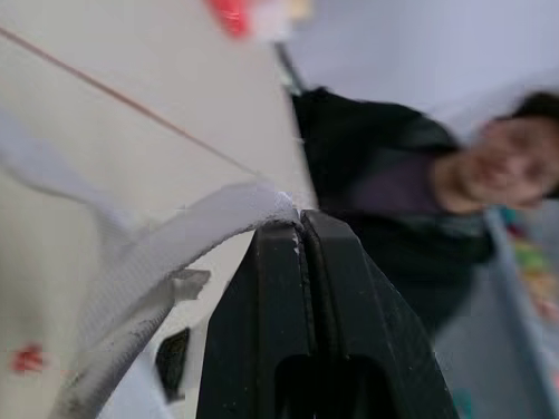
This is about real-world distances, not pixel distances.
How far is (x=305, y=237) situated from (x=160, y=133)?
0.698ft

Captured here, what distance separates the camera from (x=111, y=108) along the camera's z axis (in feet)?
0.75

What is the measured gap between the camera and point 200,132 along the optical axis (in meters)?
0.34

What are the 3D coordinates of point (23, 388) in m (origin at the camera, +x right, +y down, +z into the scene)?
(-0.082, 0.057, 0.138)

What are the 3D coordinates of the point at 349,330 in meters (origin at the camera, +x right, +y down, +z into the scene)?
(0.010, 0.017, 0.062)

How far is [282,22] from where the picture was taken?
0.57 m

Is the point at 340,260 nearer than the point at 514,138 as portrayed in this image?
Yes

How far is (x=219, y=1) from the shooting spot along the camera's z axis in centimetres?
44.9

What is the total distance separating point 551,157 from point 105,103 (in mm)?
874

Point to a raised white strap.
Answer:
(167,251)

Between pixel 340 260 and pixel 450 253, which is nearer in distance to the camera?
pixel 340 260

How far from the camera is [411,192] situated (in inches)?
35.56

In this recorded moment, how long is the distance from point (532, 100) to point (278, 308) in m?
0.98

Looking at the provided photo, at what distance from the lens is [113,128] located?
0.737 feet

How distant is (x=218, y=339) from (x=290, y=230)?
2.8cm

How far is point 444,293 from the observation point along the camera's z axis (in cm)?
90.8

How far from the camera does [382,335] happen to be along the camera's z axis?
62 millimetres

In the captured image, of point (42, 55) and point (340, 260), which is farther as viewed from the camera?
point (42, 55)
